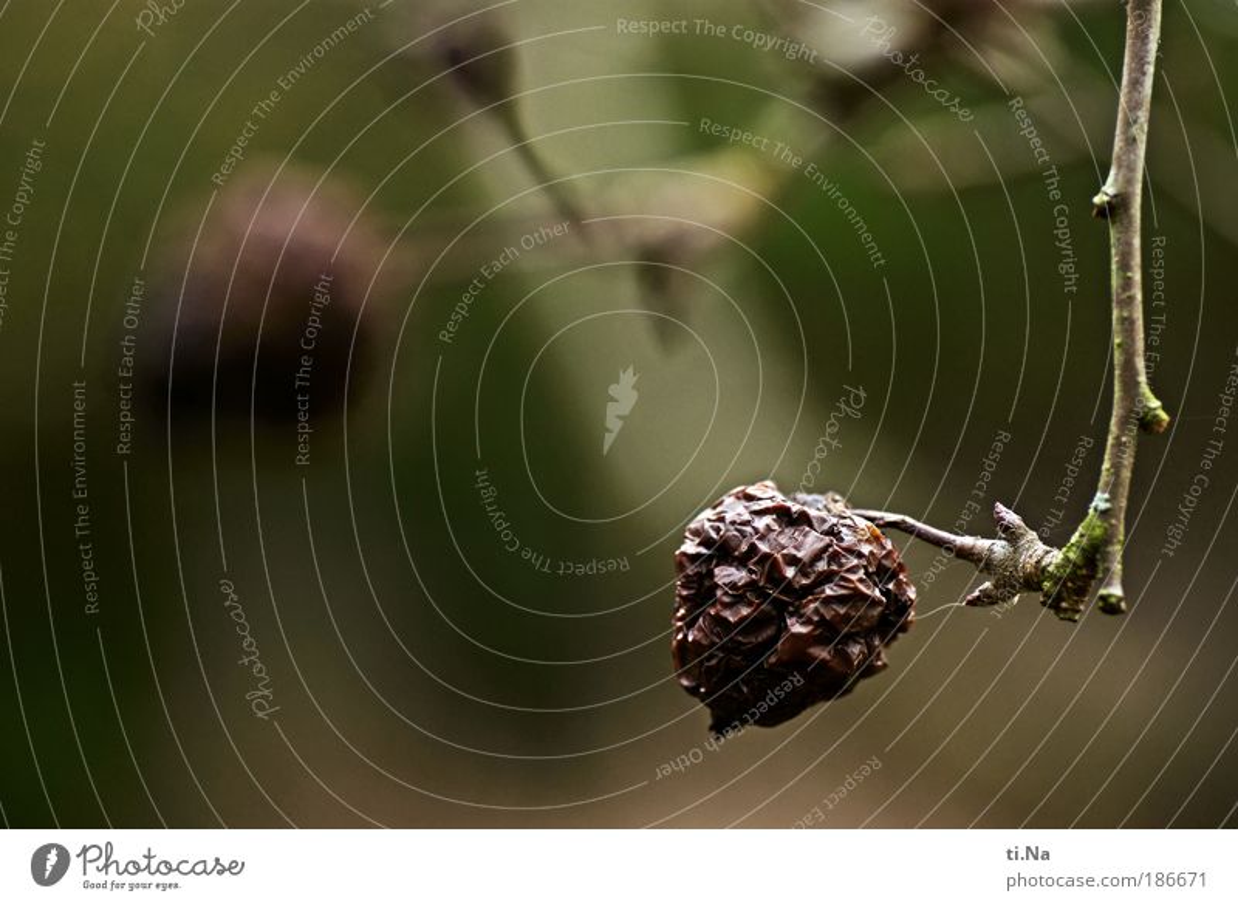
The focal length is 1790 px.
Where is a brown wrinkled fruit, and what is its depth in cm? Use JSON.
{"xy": [783, 605], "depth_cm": 22.2}
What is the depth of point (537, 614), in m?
0.269
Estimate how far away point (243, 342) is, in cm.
25.1
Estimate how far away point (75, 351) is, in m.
0.261
